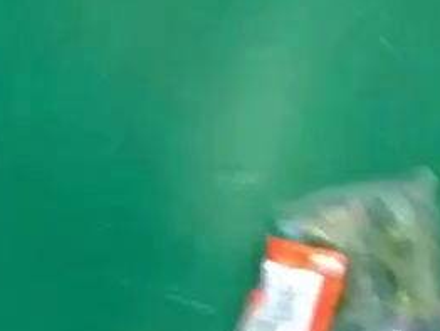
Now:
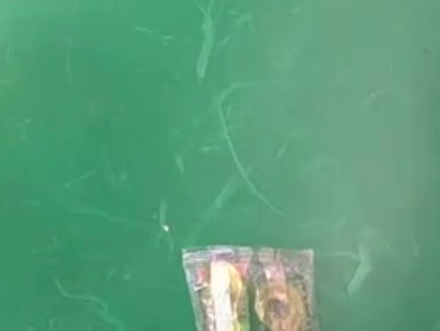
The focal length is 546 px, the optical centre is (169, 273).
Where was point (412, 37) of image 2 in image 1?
out of view
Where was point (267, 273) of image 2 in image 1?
[385, 209]
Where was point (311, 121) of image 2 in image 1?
[403, 5]
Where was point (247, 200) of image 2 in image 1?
[341, 123]
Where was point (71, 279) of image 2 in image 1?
[139, 271]
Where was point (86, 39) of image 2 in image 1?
out of view
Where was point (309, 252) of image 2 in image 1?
[425, 174]
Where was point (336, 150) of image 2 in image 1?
[438, 38]
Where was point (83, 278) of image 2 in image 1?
[154, 265]
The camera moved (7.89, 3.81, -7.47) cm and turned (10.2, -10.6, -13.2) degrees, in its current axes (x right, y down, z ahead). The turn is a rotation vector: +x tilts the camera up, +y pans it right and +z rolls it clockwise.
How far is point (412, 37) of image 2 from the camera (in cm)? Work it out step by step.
Match in image 1: out of view, so can't triangulate
Depth ≈ 28.0 cm
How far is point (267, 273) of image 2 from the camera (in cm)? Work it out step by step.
Match in image 1: (385, 209)
Lens distortion: small
Corrected for the turn = (385, 209) rotated by (-10.2, 10.6, 13.2) degrees = (511, 373)
Shift in x = 511 − 267 = 244 px
Pixels from centre = 511 − 169 = 342 px
Depth = (focal length × move right − pixels from centre × move ahead) / shift = (546 × 7.89 − 342 × (-7.47)) / 244 = (4307.94 − (-2554.74)) / 244 = 6862.68 / 244 = 28.1 cm
